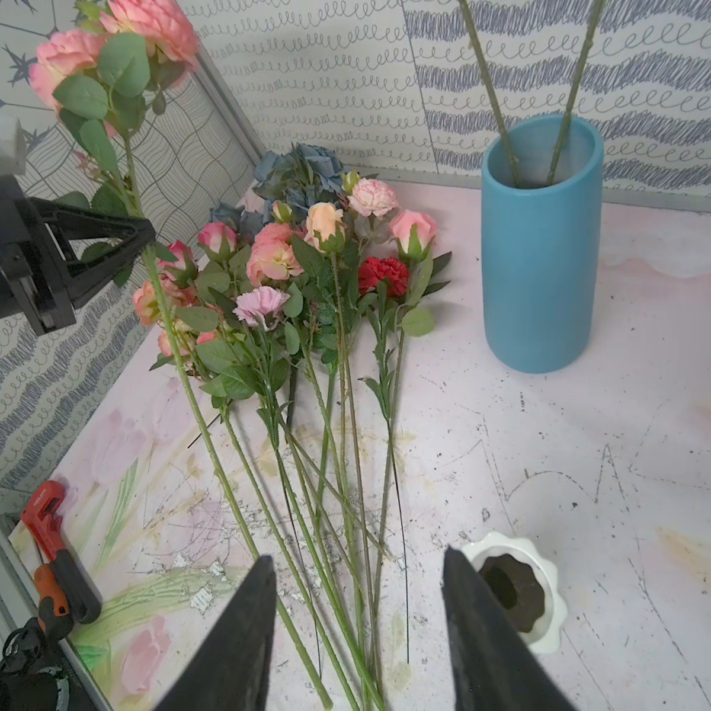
- the red carnation left-right relation to gripper: right
- the small white vase at column 543, row 638 L/R of the jaws: right
- camera-to-blue vase at column 538, row 223 distance: 9.9 inches
- gripper line to the blue vase at column 538, row 223, vertical (wrist cam): 1.6 inches up
